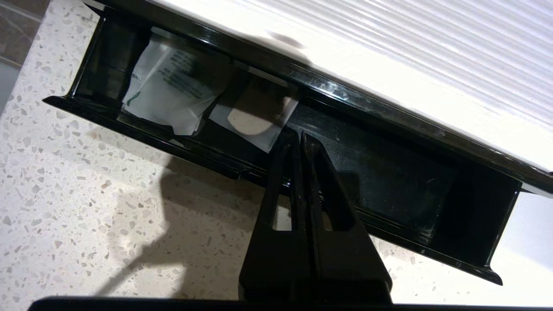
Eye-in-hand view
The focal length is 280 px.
What's the distance from my viewpoint to the spot at pixel (220, 294)? About 6.8 inches
Tell me how far it is between the spot at pixel (122, 226) and the spot at pixel (220, 103). About 3.8 inches
From the camera, how far is the spot at pixel (201, 140)? About 6.1 inches
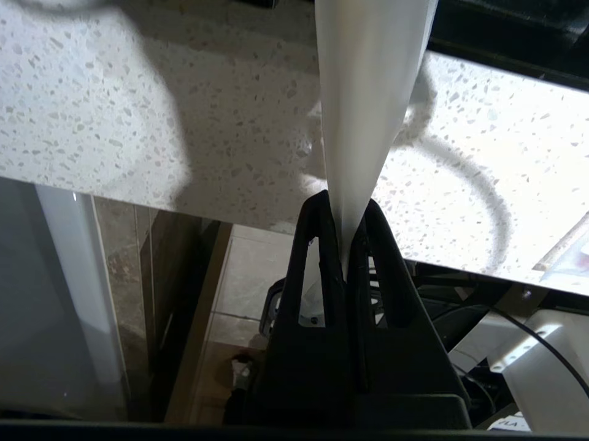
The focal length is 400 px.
What's the distance from my viewpoint to the spot at pixel (184, 303)? About 50.4 inches
Tell me how far it is between the spot at pixel (132, 89) and the spot at pixel (184, 303). About 45.7 inches
From the camera, how far is the spot at pixel (154, 359)? About 39.8 inches
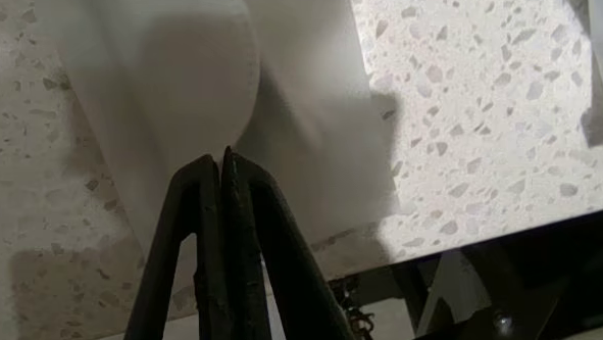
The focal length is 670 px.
What's the distance from my viewpoint to the spot at pixel (23, 51)? About 5.8 inches
Tell me how far it is between the spot at pixel (17, 69) and the spot at pixel (595, 170). About 5.9 inches
From the camera, how far is the spot at pixel (595, 170)? About 7.6 inches
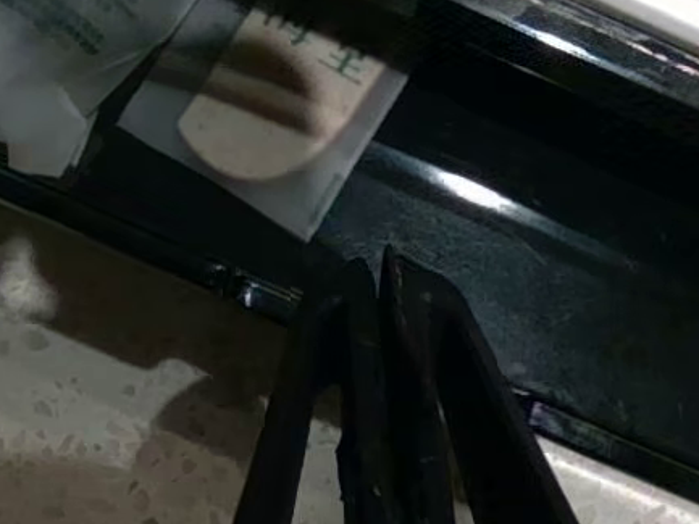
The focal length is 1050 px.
What's the distance from my viewpoint to the spot at pixel (554, 331)? About 7.3 inches
Tell me how far it is between the spot at pixel (246, 55) and the spot at pixel (554, 331). About 2.8 inches
From the camera, how far is the spot at pixel (223, 42)? About 7.0 inches
